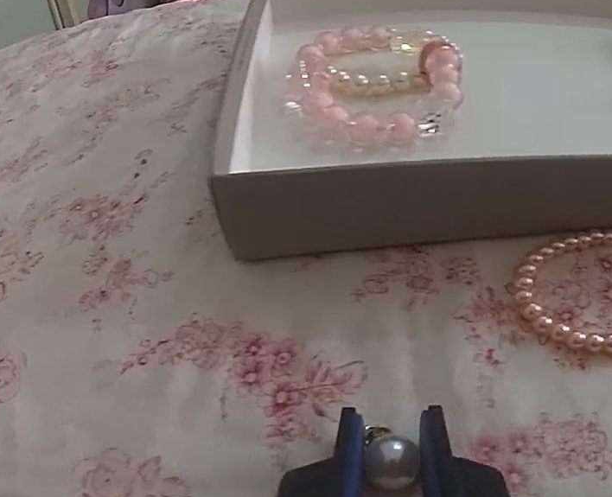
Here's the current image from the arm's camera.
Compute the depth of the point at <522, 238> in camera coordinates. About 6.4 inches from the camera.
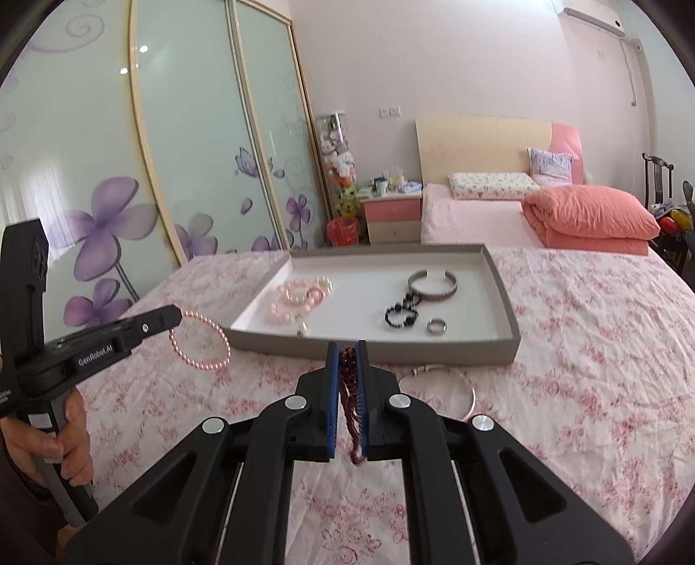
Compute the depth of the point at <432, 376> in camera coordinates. About 9.0 inches from the camera.
